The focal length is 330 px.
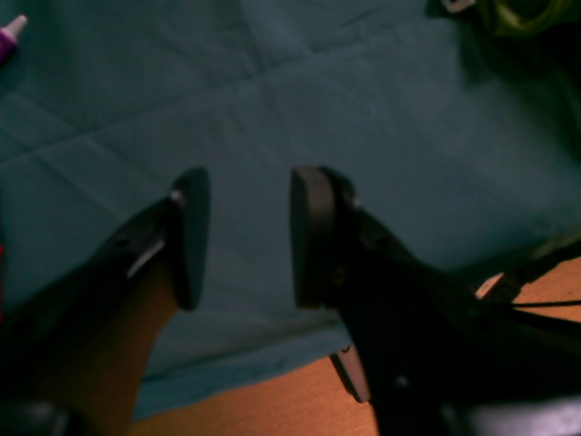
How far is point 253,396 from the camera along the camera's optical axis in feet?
3.090

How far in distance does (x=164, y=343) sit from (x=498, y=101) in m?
0.272

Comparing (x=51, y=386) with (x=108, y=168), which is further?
(x=108, y=168)

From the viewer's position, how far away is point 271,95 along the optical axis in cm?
22.9

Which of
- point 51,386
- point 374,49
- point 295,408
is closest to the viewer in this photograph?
point 51,386

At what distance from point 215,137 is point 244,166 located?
0.029m

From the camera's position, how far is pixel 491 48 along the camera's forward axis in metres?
0.235

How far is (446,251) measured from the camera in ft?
0.717

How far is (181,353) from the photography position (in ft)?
0.677

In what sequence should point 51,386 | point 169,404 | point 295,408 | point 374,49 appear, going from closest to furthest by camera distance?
point 51,386
point 169,404
point 374,49
point 295,408

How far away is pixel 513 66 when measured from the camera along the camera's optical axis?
23.4 centimetres

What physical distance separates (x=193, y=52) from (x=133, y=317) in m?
0.216

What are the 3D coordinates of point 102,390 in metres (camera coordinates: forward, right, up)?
(0.063, -0.039, -0.035)

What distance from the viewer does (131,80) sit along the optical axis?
0.229 m

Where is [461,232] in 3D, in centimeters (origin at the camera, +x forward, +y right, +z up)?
(22.0, 10.8, -0.9)

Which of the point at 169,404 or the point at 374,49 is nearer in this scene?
the point at 169,404

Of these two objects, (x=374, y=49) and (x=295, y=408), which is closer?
(x=374, y=49)

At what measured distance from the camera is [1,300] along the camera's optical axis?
0.670 feet

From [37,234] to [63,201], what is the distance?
0.029 m

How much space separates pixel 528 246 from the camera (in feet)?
0.724

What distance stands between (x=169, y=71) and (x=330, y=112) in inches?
4.71

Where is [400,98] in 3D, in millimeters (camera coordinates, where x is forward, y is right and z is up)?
(230, 74, 81)

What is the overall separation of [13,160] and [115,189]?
81 millimetres
